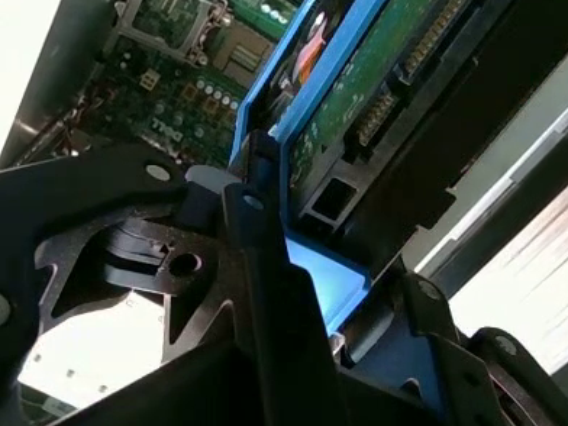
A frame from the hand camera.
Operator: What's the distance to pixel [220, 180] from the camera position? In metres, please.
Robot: ~0.127 metres
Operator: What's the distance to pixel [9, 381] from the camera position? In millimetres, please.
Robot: ~65 millimetres
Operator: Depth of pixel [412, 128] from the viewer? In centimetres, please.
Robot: ~11.5 centimetres
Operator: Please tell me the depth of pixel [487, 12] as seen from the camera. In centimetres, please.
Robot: ~10.3 centimetres
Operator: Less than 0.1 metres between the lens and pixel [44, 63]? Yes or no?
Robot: No
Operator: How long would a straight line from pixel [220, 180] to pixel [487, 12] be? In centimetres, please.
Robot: ~6.2 centimetres
